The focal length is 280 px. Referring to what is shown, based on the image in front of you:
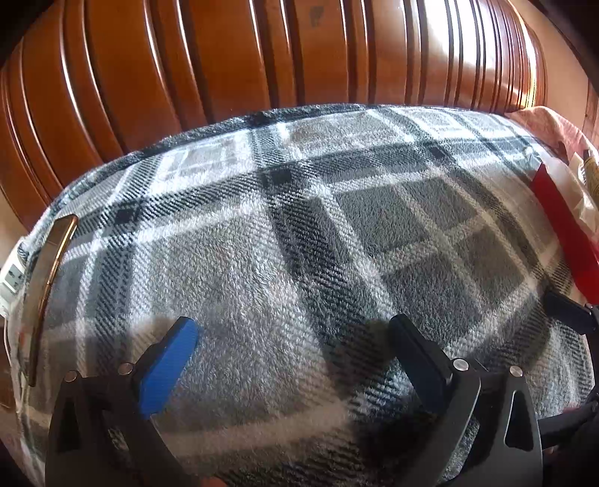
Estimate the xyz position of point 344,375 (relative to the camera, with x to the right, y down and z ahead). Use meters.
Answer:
(0.016, 0.049, 0.103)

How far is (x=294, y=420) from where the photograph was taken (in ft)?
0.304

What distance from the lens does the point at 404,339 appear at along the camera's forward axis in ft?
0.298

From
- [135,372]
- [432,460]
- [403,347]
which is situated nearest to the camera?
[432,460]

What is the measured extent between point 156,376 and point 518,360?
0.490 ft

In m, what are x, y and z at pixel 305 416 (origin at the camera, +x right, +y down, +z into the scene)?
(0.001, 0.062, 0.093)

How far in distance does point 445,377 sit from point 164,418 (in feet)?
0.351

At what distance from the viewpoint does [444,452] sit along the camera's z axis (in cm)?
4.2

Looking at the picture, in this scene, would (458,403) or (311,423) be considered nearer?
(458,403)

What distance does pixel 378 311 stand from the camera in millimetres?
120

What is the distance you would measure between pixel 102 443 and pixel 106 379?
0.078 ft

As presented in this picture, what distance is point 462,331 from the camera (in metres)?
0.109

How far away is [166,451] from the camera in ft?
0.140

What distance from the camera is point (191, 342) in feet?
0.345

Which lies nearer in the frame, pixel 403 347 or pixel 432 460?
pixel 432 460

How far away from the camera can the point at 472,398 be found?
5.5 centimetres

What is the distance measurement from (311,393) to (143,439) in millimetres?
69

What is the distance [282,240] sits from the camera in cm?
14.9

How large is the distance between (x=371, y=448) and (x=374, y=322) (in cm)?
5.5

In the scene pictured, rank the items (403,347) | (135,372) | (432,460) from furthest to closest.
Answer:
(403,347)
(135,372)
(432,460)

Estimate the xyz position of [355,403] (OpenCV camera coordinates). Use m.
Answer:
(0.020, 0.058, 0.095)

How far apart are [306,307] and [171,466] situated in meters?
0.090
